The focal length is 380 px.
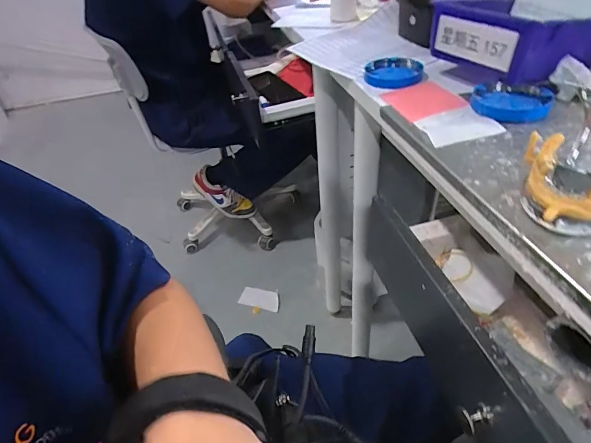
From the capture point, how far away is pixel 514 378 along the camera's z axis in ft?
0.957

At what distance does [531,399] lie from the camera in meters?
0.281

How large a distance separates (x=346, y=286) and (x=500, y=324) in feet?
2.686

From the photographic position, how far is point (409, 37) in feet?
2.228

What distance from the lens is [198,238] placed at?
154.2 centimetres

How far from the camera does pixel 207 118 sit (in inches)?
43.05

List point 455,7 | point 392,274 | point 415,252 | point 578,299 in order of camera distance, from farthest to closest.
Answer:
1. point 392,274
2. point 455,7
3. point 415,252
4. point 578,299

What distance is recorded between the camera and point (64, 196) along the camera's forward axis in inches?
9.13

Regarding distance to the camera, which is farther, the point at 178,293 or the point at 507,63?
the point at 507,63

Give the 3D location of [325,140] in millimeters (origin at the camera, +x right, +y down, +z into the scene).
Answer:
(72, -190, 900)

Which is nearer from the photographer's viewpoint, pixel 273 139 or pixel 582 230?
pixel 582 230

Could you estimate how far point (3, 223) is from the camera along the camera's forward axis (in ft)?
0.614

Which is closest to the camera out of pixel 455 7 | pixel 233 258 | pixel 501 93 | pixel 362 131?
pixel 501 93

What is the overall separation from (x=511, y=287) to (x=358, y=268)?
1.417ft

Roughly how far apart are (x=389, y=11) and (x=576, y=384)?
641 mm

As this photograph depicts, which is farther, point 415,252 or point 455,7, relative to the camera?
point 455,7

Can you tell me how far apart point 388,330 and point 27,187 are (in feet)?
3.667

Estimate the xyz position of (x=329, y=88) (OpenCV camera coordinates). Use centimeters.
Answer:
(6.2, -24.1, 68.9)

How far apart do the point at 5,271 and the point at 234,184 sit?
4.132ft

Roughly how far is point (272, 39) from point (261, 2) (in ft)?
0.618

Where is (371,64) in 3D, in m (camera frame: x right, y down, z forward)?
(0.108, -0.221, 0.539)

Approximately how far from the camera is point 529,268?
0.287 meters

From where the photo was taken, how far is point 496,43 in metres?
0.427
